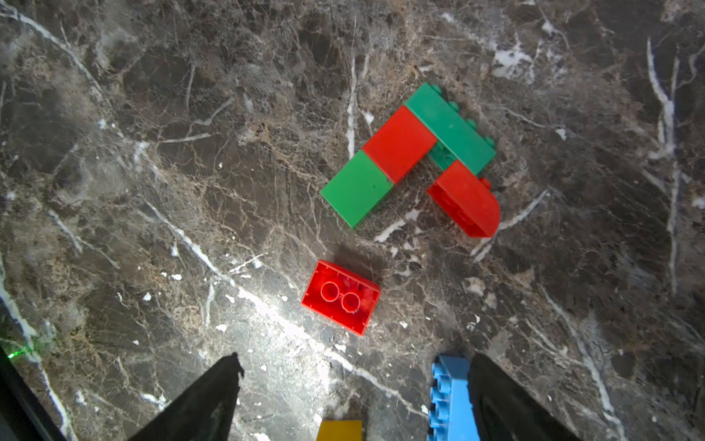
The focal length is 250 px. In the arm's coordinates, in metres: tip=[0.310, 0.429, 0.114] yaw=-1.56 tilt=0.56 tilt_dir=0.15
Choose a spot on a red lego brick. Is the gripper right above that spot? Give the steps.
Red lego brick: pixel (341, 296)
Where the gripper would land: (359, 315)
Gap right in the picture ≈ -0.014 m
Gap up in the picture ≈ 0.011 m
Picture right, in the arm's axes = (cos(yaw), sin(yaw)) = (cos(-1.56), sin(-1.56)) = (0.011, -1.000)
Picture up, in the arm's axes = (-sin(yaw), cos(yaw)) = (1.000, 0.011)
Move = gap right × picture right + gap up × picture up = -0.014 × (0.011, -1.000) + 0.011 × (1.000, 0.011) = (0.011, 0.014) m
Goal = tip + move = (0.310, 0.429) + (0.011, 0.014) = (0.321, 0.443) m
Length of the move = √(0.011² + 0.014²) = 0.018 m
Lined up (within 0.02 m)? 0.018 < 0.02, so yes
